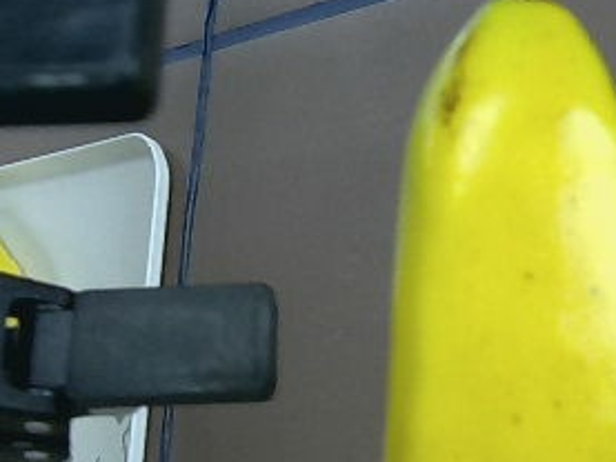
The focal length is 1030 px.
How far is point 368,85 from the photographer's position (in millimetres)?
531

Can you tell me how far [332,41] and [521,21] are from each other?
0.426 meters

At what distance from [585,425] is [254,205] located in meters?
0.473

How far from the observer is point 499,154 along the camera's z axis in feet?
0.409

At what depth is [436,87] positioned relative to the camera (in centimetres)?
13.8

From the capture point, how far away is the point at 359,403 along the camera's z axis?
0.493m

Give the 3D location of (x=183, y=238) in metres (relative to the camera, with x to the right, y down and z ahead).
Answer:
(-0.073, 0.005, 0.625)

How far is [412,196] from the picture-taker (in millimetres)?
131

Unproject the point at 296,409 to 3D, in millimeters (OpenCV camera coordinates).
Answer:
(-6, 92, 525)

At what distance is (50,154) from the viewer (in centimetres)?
76.4

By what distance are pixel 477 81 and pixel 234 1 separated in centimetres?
51.6

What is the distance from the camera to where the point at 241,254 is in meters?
0.581

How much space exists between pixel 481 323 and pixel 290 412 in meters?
0.419

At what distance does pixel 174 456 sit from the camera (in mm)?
591

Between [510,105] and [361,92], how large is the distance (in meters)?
0.409

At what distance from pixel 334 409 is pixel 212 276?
0.130m

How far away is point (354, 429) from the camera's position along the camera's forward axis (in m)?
0.492

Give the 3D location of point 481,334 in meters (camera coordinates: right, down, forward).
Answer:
(0.020, 0.012, 0.118)
